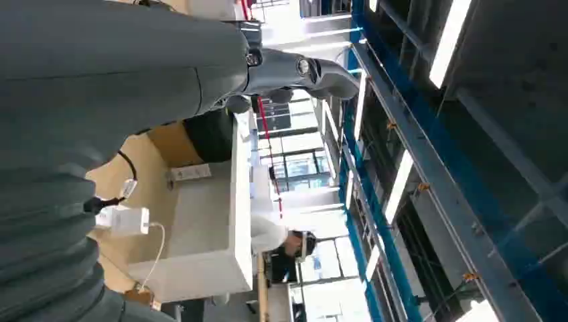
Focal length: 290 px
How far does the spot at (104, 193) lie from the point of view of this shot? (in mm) 594mm.
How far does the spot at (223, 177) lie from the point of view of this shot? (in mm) 1009mm.
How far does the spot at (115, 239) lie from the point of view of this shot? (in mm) 602mm.
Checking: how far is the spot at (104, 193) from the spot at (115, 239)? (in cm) 9.9cm.
